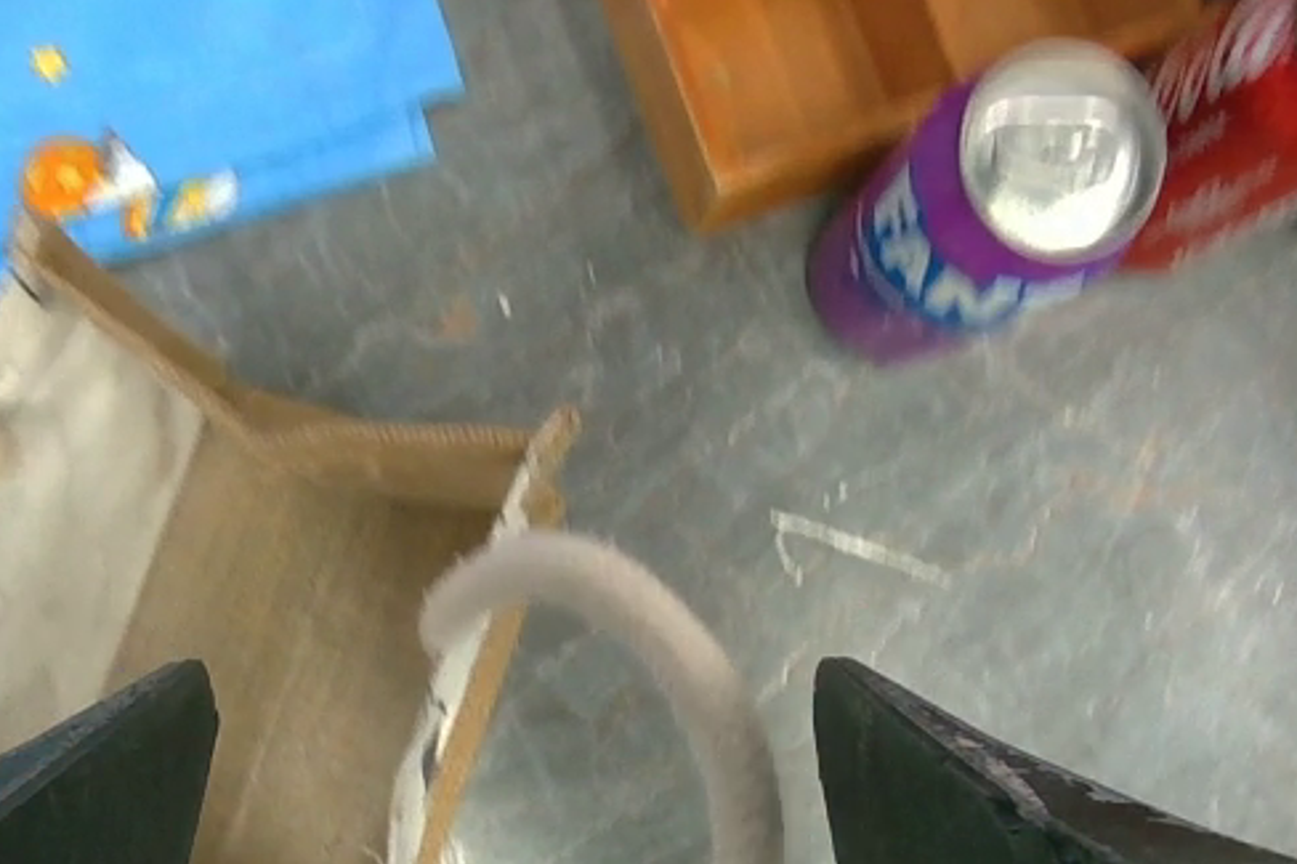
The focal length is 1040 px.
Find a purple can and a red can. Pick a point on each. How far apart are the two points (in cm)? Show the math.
Purple can: at (1019, 192), depth ≈ 26.3 cm
Red can: at (1255, 91), depth ≈ 28.0 cm
Difference across the image ≈ 8.0 cm
Depth difference = 28.0 - 26.3 = 1.7 cm
Total distance = √(difference across the image² + depth difference²) = √(8.0² + 1.7²) = 8.2 cm
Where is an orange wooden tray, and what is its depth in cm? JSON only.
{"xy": [788, 59], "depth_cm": 37.6}
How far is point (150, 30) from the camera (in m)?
0.367
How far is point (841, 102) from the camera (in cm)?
37.7
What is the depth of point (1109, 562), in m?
0.375
